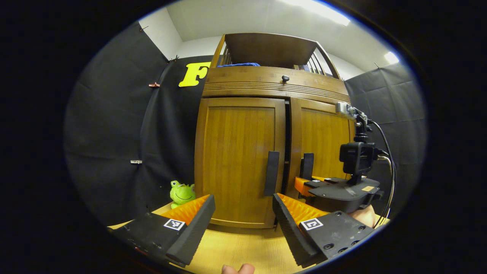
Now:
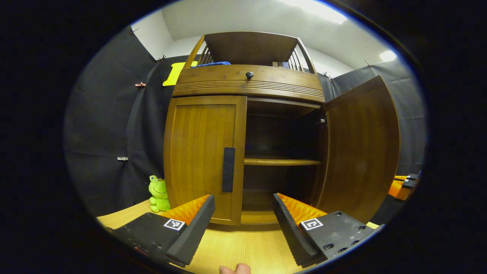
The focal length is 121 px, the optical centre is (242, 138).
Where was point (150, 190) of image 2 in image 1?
[172, 196]
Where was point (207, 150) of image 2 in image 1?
[247, 154]
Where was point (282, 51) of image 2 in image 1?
[302, 55]
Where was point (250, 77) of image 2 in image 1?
[285, 81]
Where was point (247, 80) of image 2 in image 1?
[283, 83]
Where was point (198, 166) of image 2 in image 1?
[235, 171]
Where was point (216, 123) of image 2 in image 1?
[255, 125]
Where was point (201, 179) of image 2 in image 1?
[238, 184]
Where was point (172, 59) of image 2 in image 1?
[186, 60]
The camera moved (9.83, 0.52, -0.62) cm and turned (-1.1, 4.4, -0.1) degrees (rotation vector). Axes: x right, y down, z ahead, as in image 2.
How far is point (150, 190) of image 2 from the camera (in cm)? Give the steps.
Match in image 1: (172, 196)
Lens distortion: too large to triangulate
Depth ≈ 43.6 cm
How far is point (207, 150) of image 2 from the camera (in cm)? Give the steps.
Match in image 1: (247, 154)
Lens distortion: small
Corrected for the turn = (247, 154) rotated by (1.1, -4.4, 0.1) degrees = (238, 152)
Disparity in x = 238 − 207 = 31 px
Pixels from centre = 238 − 242 = -4 px
Depth = (focal length × move right − pixels from centre × move ahead) ÷ disparity = (121 × 9.83 − (-4) × (-0.62)) ÷ 31 = (1189.43 − 2.48) ÷ 31 = 1186.95 ÷ 31 = 38.3 cm
